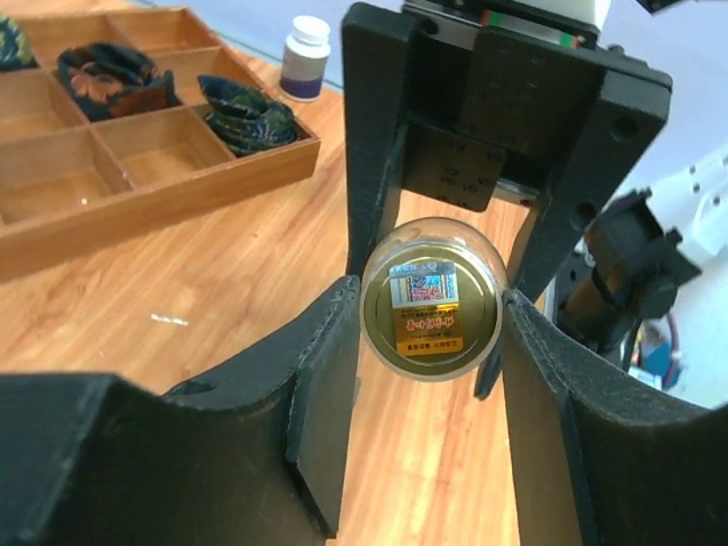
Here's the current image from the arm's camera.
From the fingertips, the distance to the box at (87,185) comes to 41.6 centimeters.
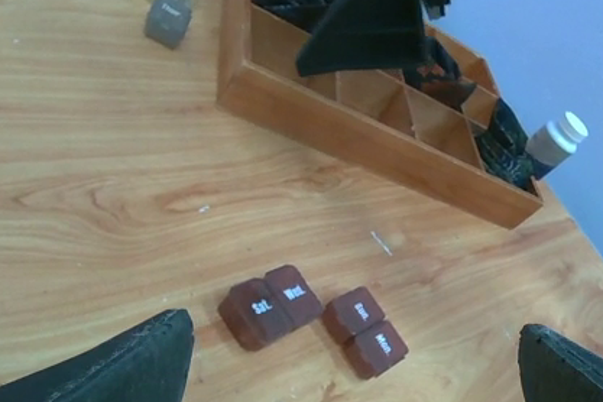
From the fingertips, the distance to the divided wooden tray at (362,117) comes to 35.4 centimeters.
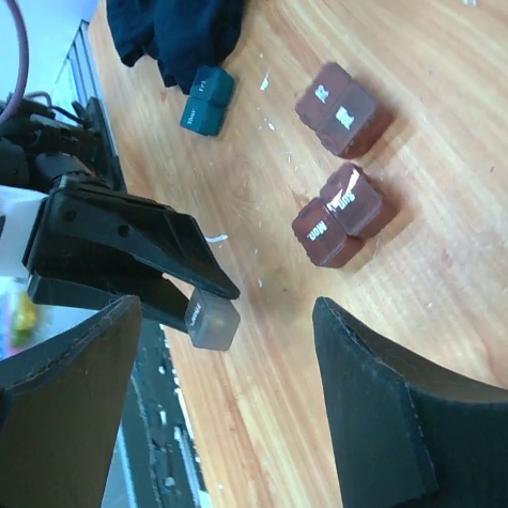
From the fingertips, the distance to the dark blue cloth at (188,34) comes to 30.4 centimeters.
